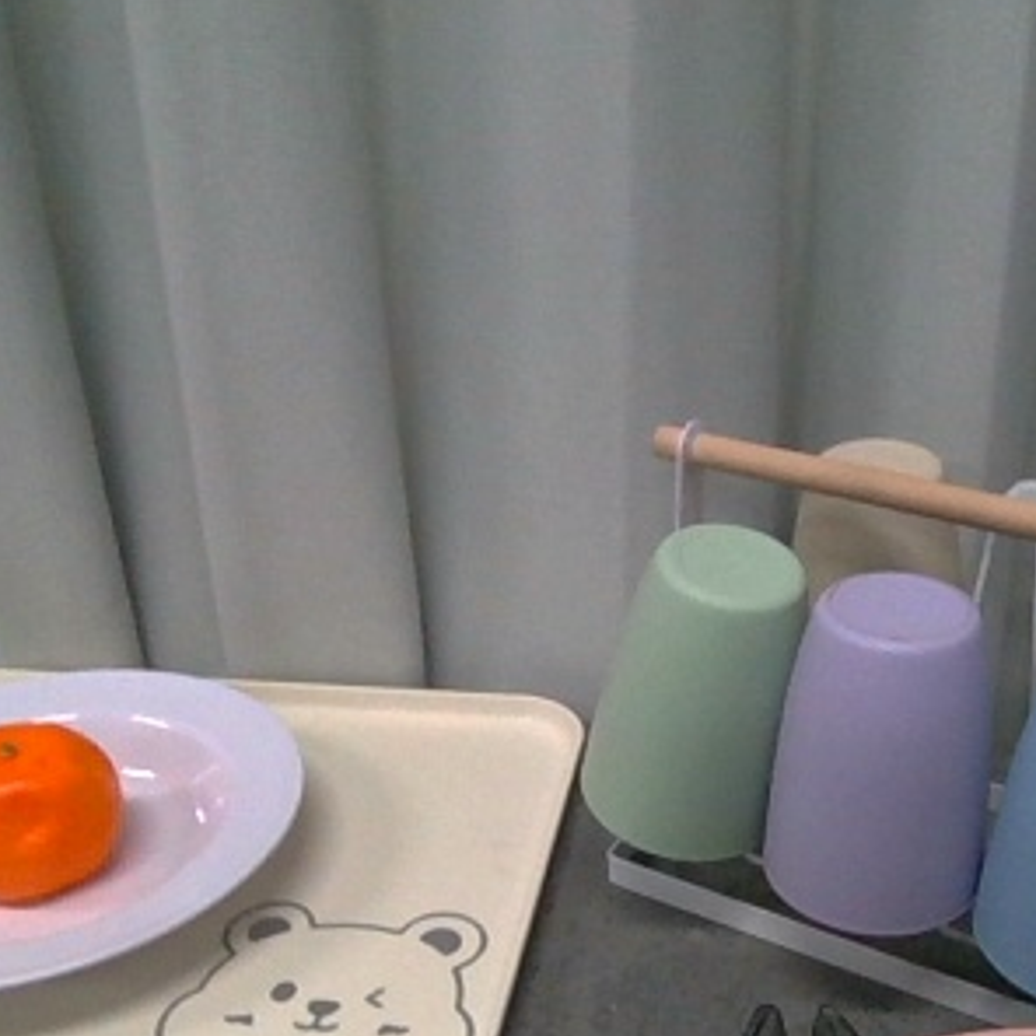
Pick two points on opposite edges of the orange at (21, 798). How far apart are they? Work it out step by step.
Physical span ≈ 7.2 cm
Endpoints: (21, 722), (21, 901)
Span in the image = 901 - 722 = 179 px
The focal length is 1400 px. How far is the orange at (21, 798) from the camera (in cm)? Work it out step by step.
Depth = focal length × physical span / span in the image = 1400 × 7.2 / 179 = 56.3 cm
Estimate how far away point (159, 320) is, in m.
0.621
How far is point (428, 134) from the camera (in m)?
0.576
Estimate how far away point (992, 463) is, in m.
0.615
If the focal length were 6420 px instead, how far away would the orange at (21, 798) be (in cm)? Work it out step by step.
Depth = focal length × physical span / span in the image = 6420 × 7.2 / 179 = 258.2 cm
